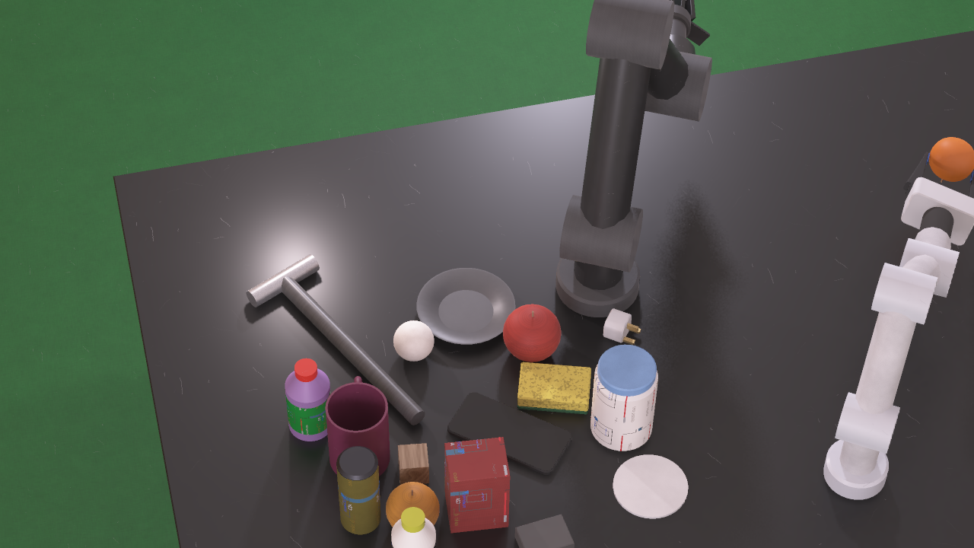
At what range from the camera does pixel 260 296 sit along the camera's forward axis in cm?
297.1

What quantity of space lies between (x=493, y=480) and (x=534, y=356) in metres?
0.28

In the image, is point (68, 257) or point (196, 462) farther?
point (68, 257)

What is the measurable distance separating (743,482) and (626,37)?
615 mm

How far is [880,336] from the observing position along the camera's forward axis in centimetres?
266.8

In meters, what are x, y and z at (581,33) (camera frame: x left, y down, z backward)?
(-0.193, -0.491, -4.259)

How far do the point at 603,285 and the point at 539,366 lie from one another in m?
0.16

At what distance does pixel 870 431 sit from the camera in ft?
8.81

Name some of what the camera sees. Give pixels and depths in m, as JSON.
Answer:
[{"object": "jar", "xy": [624, 397], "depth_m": 2.738}, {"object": "cube", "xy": [413, 463], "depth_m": 2.767}]

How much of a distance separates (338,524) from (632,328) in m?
0.51

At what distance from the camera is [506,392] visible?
113.90 inches

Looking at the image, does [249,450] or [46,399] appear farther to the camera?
[46,399]

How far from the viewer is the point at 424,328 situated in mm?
2898

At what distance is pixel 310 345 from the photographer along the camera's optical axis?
115.82 inches

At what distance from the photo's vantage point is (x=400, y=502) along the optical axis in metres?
2.70

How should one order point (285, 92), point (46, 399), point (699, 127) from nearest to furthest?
point (699, 127) → point (46, 399) → point (285, 92)

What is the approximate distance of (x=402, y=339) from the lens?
2.89 meters

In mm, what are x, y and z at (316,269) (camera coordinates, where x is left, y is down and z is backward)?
(246, -6, -3015)
